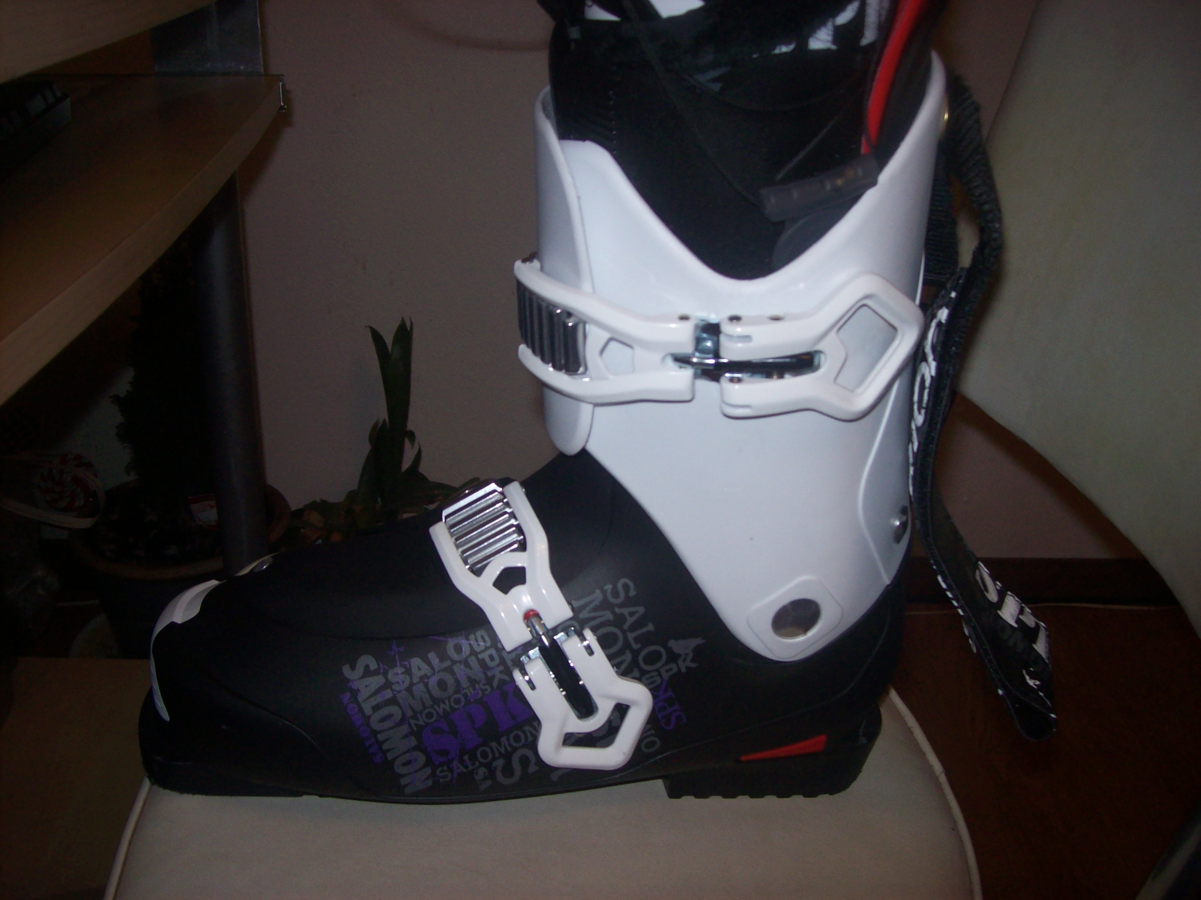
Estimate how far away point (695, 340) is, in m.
0.417
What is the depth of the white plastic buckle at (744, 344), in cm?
44.5
